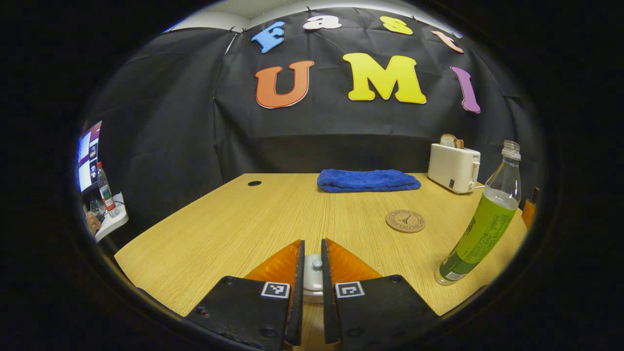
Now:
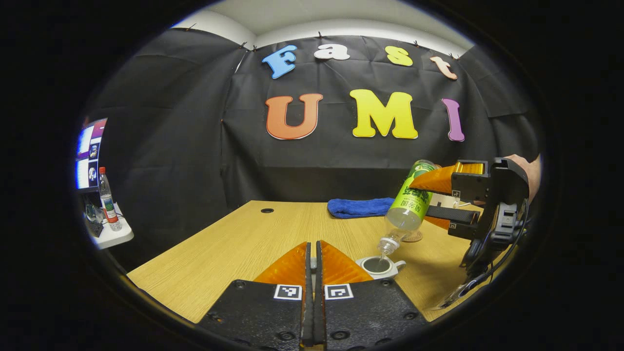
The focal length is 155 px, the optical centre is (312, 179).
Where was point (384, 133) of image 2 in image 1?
[385, 96]
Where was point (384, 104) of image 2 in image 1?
[383, 67]
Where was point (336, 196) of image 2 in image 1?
[330, 165]
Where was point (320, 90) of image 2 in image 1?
[311, 57]
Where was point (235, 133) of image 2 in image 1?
[227, 109]
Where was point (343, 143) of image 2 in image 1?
[339, 107]
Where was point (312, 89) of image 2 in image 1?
[303, 57]
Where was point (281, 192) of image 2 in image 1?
[275, 163]
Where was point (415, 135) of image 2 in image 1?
[423, 100]
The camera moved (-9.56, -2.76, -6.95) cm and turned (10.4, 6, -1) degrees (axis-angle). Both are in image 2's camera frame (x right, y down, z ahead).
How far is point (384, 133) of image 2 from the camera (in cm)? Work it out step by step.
Same point in image 1: (385, 96)
Lens distortion: too large to triangulate
Depth by eye ≈ 63.8 cm
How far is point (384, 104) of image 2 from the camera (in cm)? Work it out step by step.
Same point in image 1: (383, 67)
Lens distortion: too large to triangulate
Depth by eye ≈ 62.0 cm
